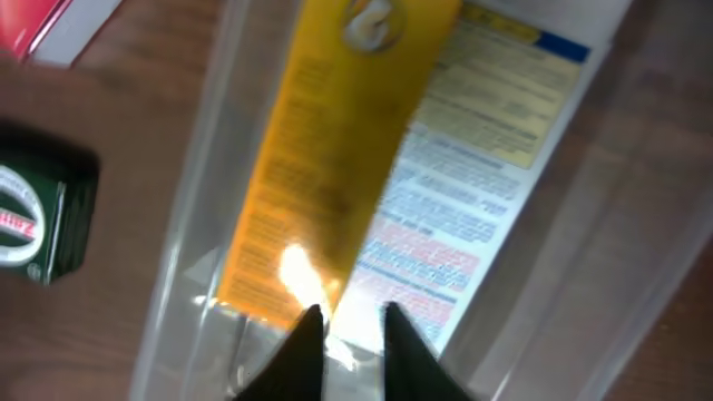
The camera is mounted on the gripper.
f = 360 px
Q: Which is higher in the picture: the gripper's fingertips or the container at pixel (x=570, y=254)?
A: The container at pixel (x=570, y=254).
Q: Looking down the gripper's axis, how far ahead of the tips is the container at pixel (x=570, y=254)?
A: 95 mm.
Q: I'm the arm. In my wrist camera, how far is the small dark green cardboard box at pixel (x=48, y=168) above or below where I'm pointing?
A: Up 5 mm.
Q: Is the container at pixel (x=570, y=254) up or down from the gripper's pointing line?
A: Down.
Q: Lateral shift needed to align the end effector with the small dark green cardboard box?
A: Left 168 mm.
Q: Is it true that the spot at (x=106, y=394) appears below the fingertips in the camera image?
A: Yes.
